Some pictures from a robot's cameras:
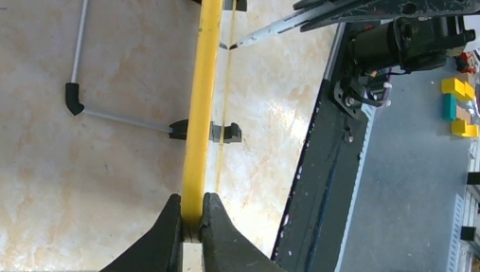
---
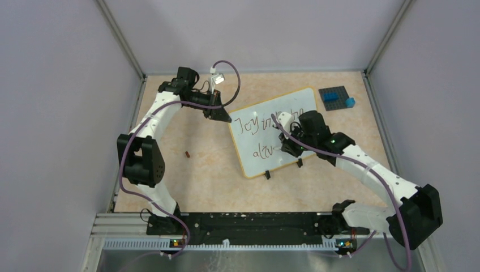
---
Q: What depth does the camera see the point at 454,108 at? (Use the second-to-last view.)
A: 34in.
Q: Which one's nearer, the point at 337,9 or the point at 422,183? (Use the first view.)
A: The point at 337,9.
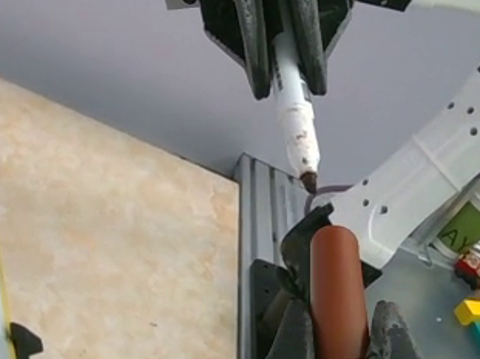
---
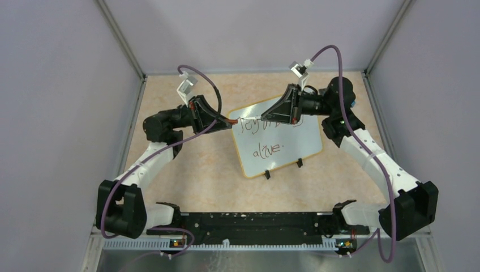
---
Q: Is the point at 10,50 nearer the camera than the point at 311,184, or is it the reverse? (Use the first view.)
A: The point at 10,50.
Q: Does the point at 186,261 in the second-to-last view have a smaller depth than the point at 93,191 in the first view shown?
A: No.
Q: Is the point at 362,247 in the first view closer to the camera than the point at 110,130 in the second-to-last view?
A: Yes.
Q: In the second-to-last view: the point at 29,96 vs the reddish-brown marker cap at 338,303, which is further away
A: The point at 29,96.
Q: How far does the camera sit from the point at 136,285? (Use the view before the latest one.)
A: 26in.
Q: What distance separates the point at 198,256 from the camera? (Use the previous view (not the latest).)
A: 29in.
